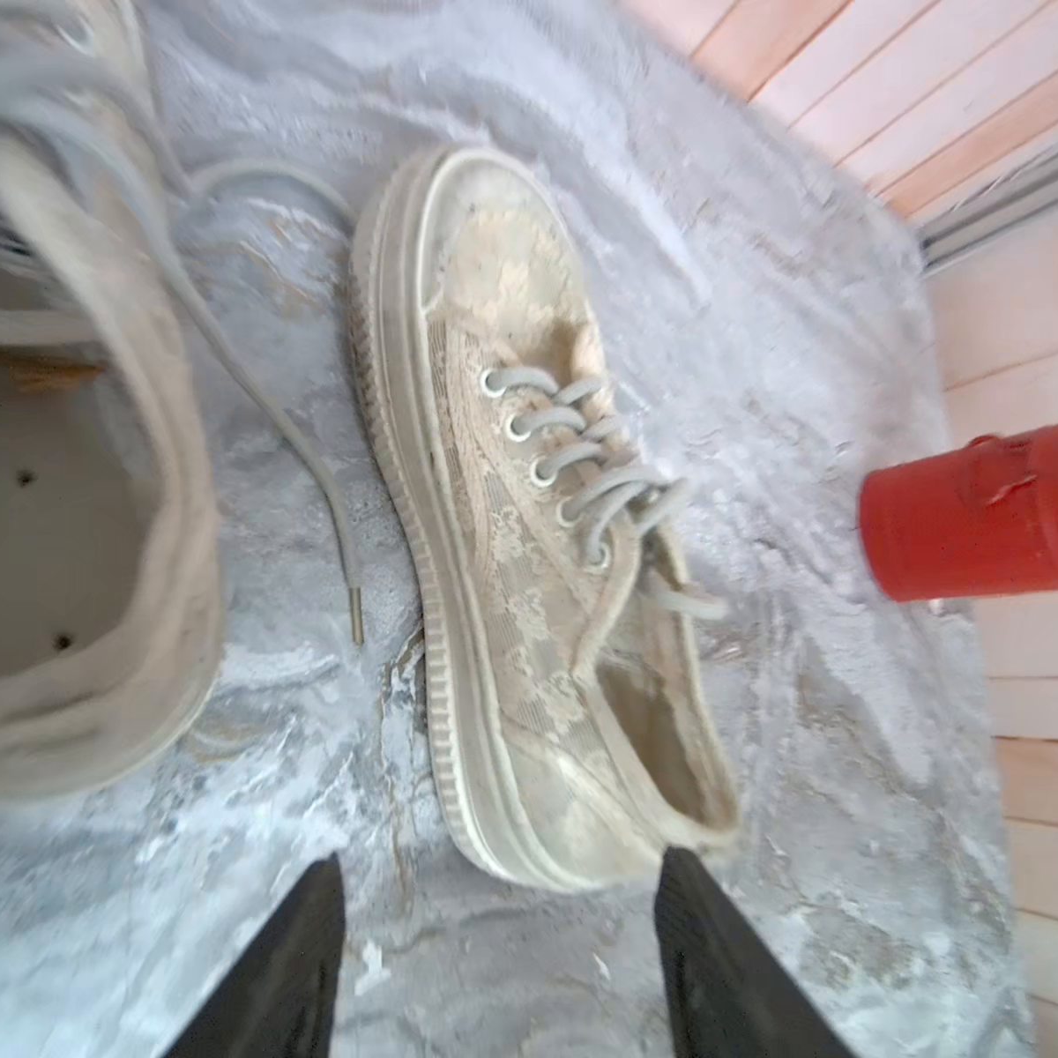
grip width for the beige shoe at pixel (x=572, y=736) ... 9 cm
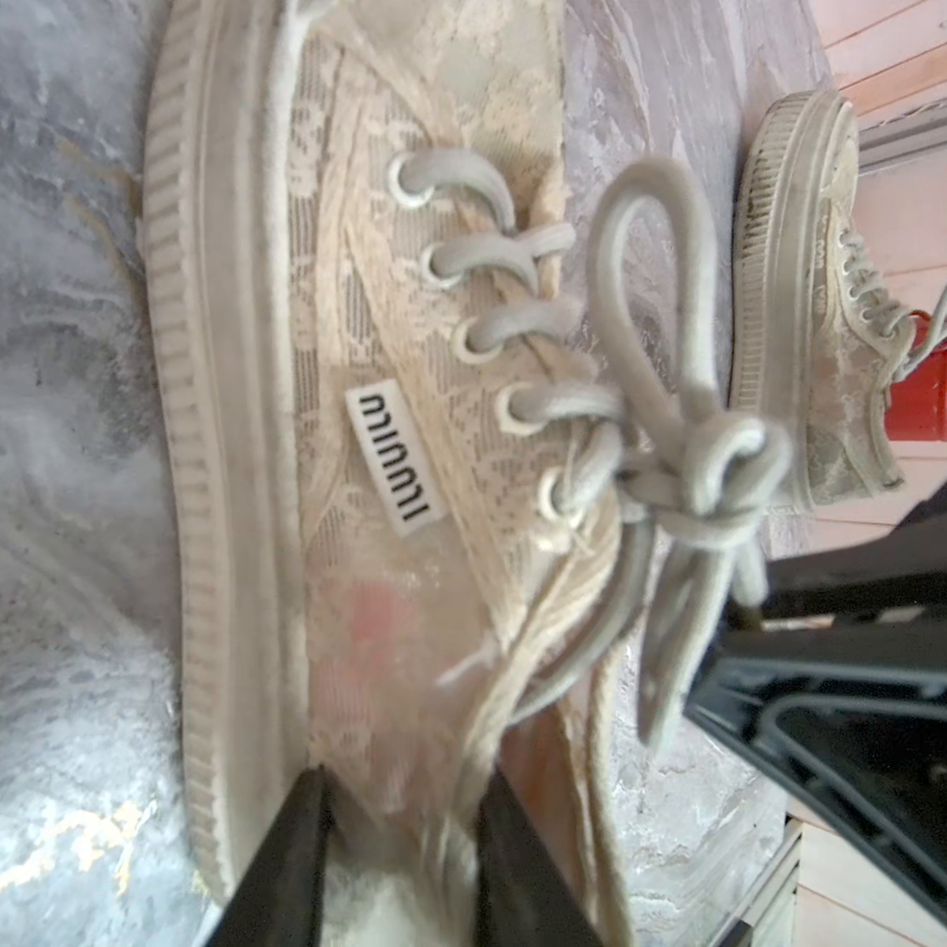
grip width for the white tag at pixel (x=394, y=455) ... 1 cm
